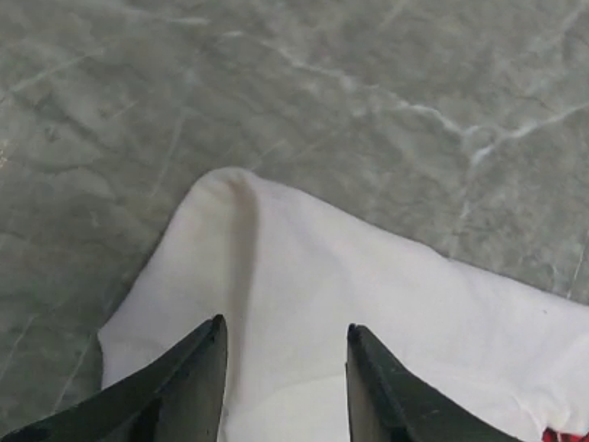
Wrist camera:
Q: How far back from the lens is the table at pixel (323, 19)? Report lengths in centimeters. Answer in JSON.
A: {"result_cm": 25.6}
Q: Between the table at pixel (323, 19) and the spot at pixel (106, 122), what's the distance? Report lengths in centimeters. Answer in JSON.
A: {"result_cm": 10.7}
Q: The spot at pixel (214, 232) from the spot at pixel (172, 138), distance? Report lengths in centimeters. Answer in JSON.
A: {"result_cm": 4.1}
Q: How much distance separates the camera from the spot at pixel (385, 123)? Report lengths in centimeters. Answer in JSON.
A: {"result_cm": 28.0}
